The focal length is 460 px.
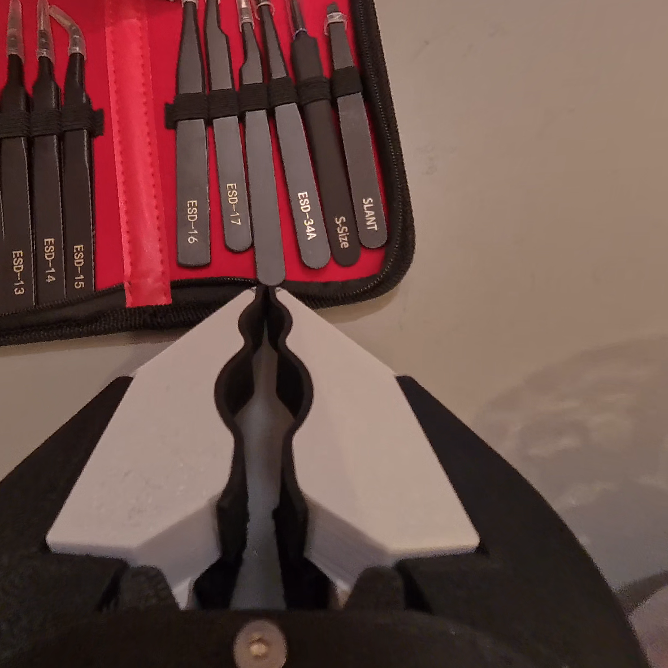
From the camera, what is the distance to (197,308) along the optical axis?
0.149 metres

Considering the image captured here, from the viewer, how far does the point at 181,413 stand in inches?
3.22

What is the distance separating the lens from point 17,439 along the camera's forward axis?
0.464ft

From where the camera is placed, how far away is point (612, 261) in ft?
0.588

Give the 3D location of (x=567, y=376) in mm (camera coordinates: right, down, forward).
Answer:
(77, 14, 170)

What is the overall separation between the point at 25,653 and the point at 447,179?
0.177 metres

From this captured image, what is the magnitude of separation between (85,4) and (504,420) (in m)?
0.218

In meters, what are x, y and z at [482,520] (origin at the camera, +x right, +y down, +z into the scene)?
(0.021, 0.028, 0.071)

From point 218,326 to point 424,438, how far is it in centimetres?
5.4

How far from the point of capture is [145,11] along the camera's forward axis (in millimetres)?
166

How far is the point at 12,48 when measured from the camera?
153mm

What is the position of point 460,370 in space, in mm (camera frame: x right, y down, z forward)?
(42, 13, 166)

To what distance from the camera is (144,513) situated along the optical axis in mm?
64

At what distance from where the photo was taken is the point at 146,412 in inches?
3.17

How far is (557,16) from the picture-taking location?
193 millimetres
